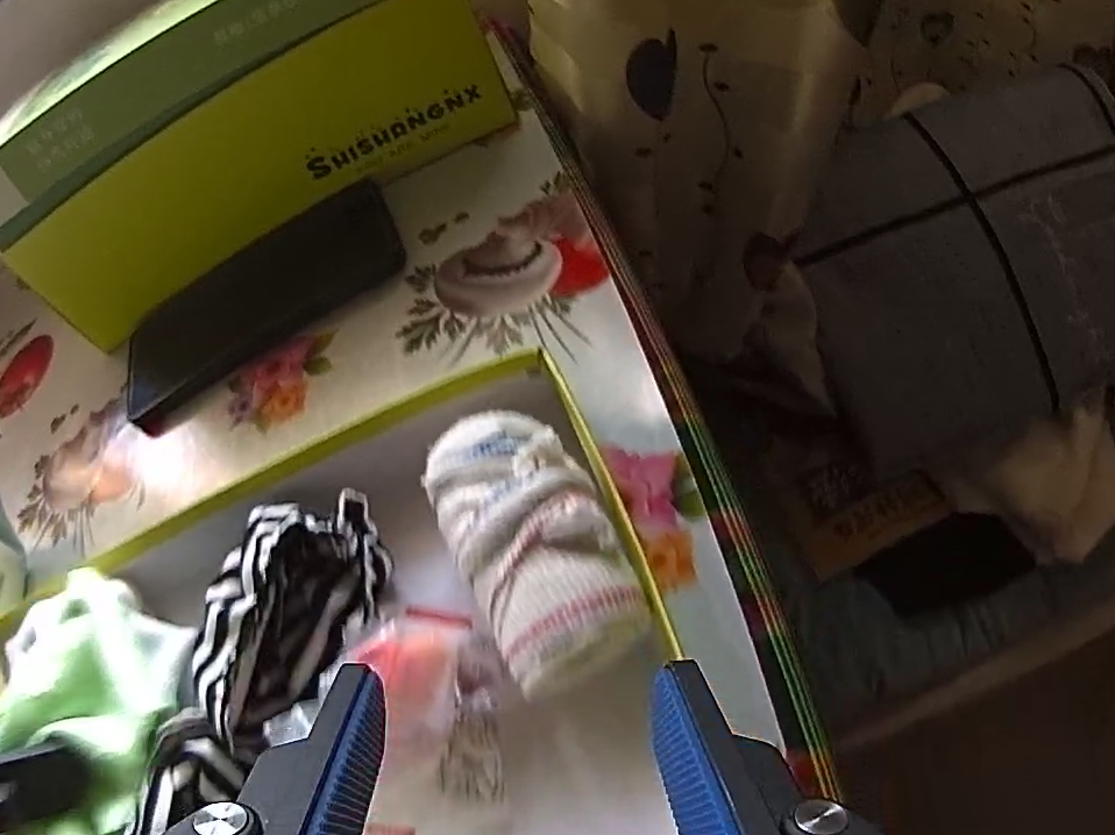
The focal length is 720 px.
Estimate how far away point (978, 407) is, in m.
0.40
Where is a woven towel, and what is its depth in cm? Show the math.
Pixel: (524, 521)
Opposite edges: (465, 577), (603, 510)
Apparent span = sqrt((603 - 465)**2 + (577 - 510)**2) = 153 px
True span ~ 4.1 cm
Depth = focal length * true span / apparent span = 720 * 4.1 / 153 = 19.3 cm
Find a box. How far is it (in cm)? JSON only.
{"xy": [400, 80], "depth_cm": 30.0}
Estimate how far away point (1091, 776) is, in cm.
45.8
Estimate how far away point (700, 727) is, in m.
0.10
